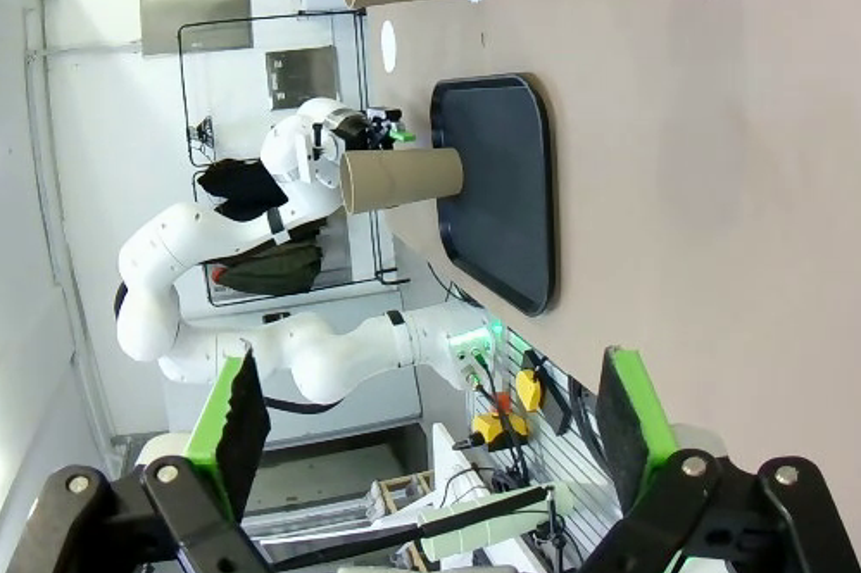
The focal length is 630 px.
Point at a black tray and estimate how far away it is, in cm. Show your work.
Location: (490, 118)
Edges: (486, 78), (503, 296)
Size in pixels = √((503 − 486)² + (296 − 78)²) = 219 px
Actual size ≈ 26.2 cm
Depth = focal length × actual size ÷ size in pixels = 630 × 26.2 ÷ 219 = 75.4 cm
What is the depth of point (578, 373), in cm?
60.6
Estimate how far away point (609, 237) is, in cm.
53.0
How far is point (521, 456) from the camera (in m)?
1.074
